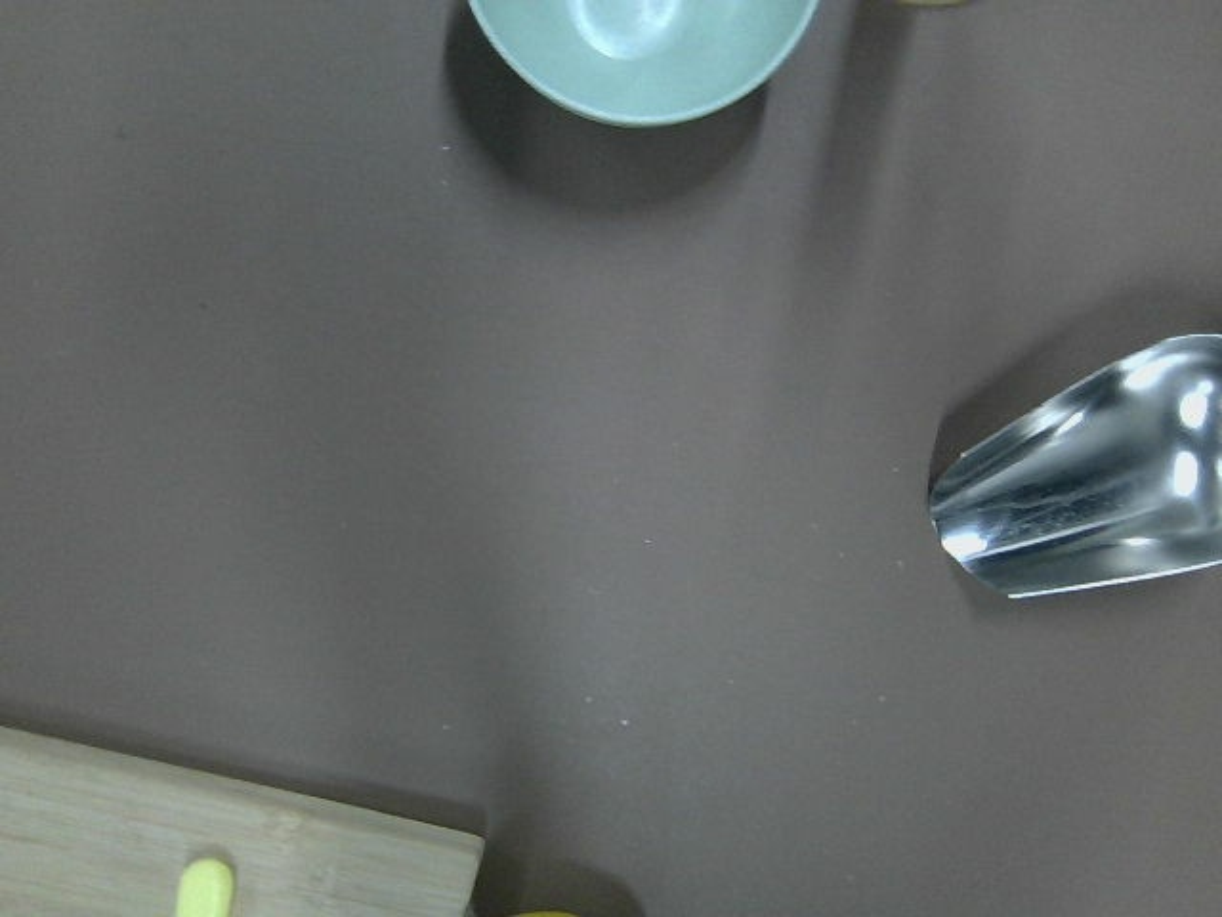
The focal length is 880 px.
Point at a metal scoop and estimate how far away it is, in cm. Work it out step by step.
Pixel: (1096, 491)
Endpoints: (1069, 386), (1102, 586)
Apparent size = sqrt((1102 - 1069)^2 + (586 - 386)^2) = 203 px
Actual size ≈ 8.7 cm
Depth = focal length * actual size / apparent size = 880 * 8.7 / 203 = 37.7 cm
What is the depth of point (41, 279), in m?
0.361
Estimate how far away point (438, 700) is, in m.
0.388
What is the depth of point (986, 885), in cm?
41.1
